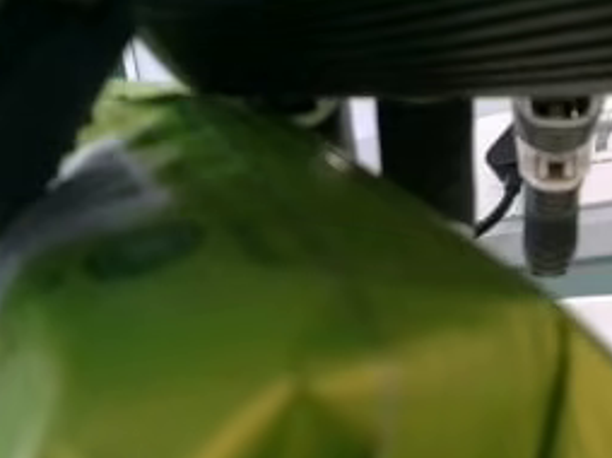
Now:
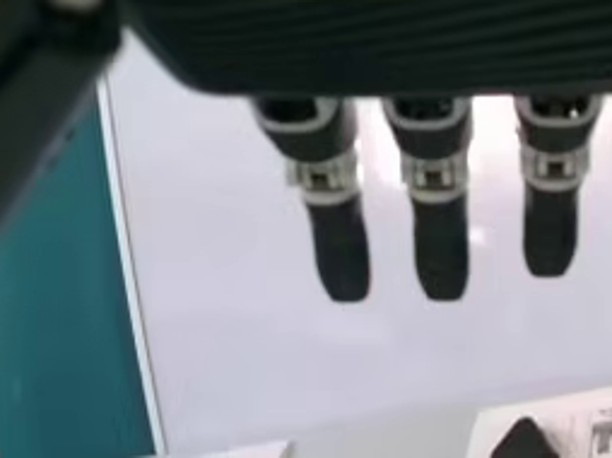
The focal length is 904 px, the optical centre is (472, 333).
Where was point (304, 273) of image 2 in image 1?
out of view
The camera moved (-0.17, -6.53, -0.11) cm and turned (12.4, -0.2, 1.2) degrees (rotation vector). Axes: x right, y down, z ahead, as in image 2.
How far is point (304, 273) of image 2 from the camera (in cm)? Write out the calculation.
In image 1: out of view, so can't triangulate
Depth: about 71.0 cm
